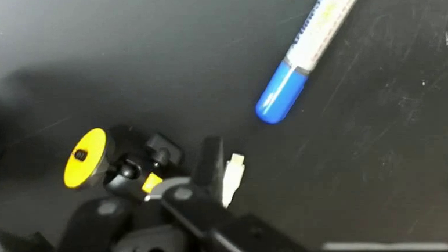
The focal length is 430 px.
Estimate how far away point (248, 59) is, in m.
0.255
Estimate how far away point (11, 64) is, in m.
0.246
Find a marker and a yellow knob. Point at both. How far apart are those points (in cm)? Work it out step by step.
Marker: at (330, 12), depth: about 23.1 cm
Yellow knob: at (85, 158), depth: about 22.7 cm
Offset across the image: about 15.3 cm
Depth offset = 23.1 - 22.7 = 0.4 cm
Total distance = sqrt(offset across the image^2 + depth offset^2) = sqrt(15.3^2 + 0.4^2) = 15.3 cm
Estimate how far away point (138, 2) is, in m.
0.237
